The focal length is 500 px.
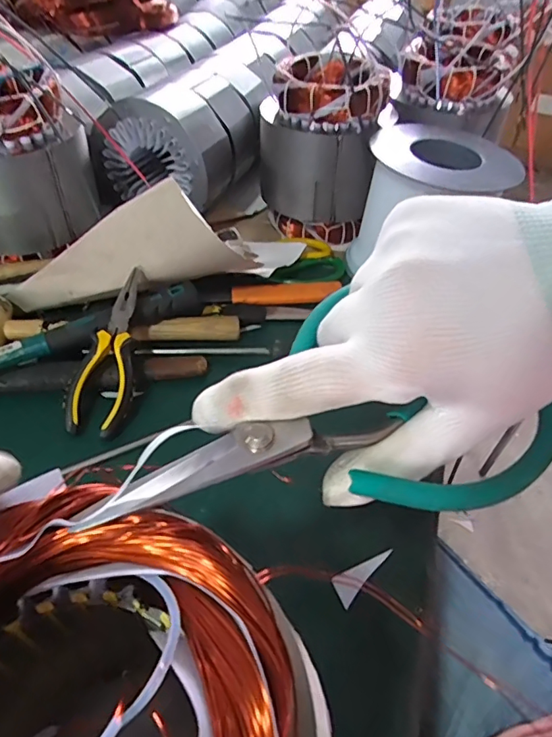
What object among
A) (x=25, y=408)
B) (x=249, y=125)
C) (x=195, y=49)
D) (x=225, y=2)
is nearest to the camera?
(x=25, y=408)

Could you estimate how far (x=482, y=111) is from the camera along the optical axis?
642 millimetres

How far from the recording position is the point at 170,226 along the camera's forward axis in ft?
1.47

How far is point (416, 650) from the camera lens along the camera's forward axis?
1.566 feet

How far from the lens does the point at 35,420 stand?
42.6 cm

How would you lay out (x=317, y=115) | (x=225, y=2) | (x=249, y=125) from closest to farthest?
1. (x=317, y=115)
2. (x=249, y=125)
3. (x=225, y=2)

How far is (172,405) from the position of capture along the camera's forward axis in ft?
1.52

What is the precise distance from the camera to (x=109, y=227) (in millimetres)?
458

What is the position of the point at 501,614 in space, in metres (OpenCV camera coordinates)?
(0.234, 0.255, 0.519)

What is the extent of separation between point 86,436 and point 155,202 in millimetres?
210

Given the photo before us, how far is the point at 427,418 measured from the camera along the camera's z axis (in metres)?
0.18

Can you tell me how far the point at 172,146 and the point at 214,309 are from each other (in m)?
0.20

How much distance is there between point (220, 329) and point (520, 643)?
0.43 meters

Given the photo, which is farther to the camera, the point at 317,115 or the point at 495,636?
the point at 317,115

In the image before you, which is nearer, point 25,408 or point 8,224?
point 25,408

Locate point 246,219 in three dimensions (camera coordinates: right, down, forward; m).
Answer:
(-0.041, -0.203, 0.682)

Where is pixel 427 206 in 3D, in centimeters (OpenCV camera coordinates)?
(5.4, -5.8, 17.7)

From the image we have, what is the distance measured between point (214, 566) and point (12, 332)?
0.39 meters

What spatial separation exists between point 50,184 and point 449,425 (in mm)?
478

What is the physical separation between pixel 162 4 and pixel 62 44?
0.660 ft

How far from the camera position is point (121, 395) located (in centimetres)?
41.8

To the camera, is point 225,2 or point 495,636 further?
point 225,2

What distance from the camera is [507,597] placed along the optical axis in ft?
3.74
